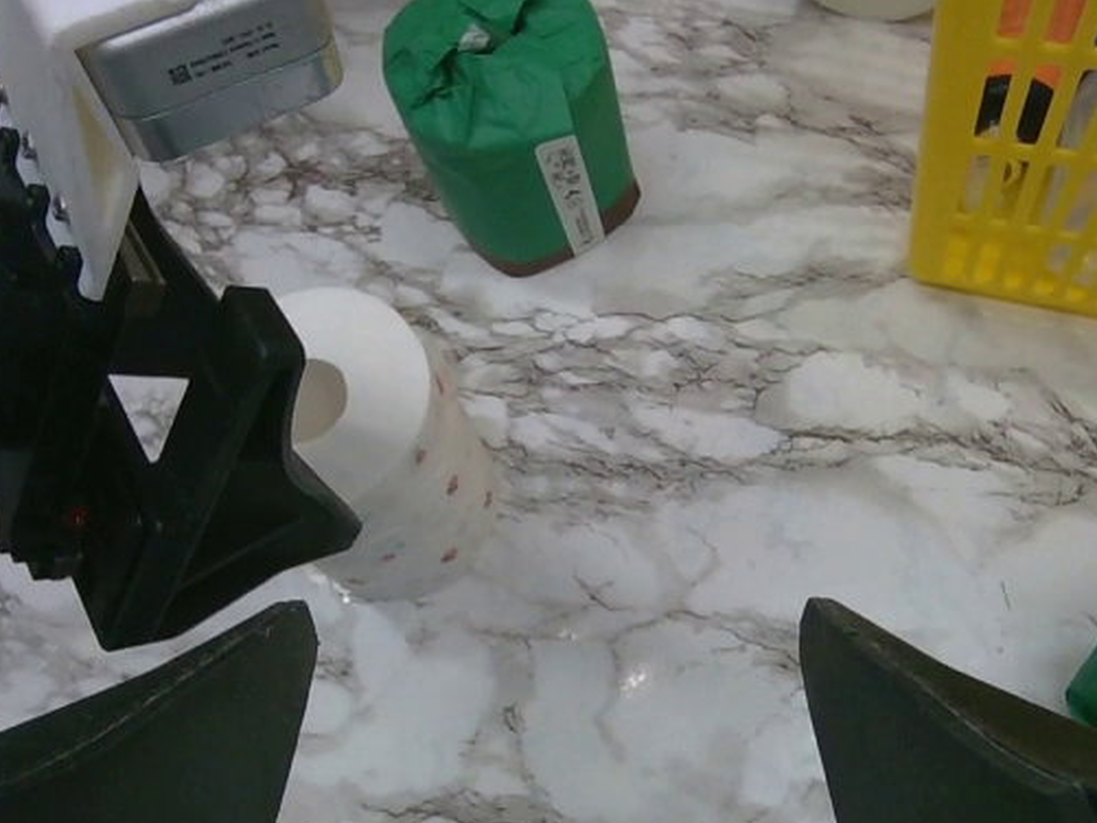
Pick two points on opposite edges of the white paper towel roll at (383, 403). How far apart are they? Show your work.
True size ≈ 14.4 cm
Endpoints: (359, 292), (424, 591)
Apparent size = √((424 − 359)² + (591 − 292)²) = 306 px
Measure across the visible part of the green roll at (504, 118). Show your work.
True size ≈ 9.6 cm
Endpoints: (424, 158), (609, 67)
Apparent size = √((609 − 424)² + (158 − 67)²) = 206 px
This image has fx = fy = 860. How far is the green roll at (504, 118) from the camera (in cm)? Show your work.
Distance = focal length × true size ÷ apparent size = 860 × 9.6 ÷ 206 = 40.1 cm
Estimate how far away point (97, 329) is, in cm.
17.4
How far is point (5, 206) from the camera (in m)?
0.18
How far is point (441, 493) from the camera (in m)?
0.37
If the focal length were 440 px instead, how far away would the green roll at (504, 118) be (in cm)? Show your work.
Distance = focal length × true size ÷ apparent size = 440 × 9.6 ÷ 206 = 20.5 cm
